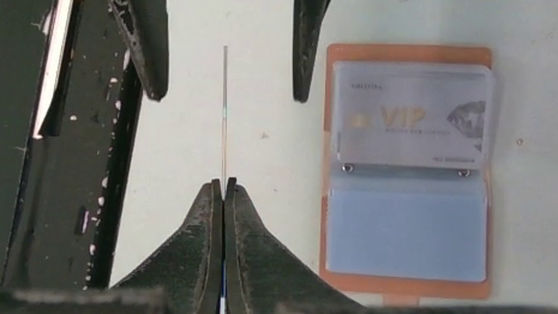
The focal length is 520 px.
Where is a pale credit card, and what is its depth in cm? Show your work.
Position in the image: (413, 107)
Edge pixels: (333, 111), (490, 117)
Span in pixels = sqrt((490 - 333)^2 + (117 - 111)^2) = 157 px
Actual span: about 9.5 cm
Distance = focal length * actual span / span in pixels = 520 * 9.5 / 157 = 31.5 cm
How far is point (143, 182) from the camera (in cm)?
35.5
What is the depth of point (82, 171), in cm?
35.9
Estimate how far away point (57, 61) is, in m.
0.367
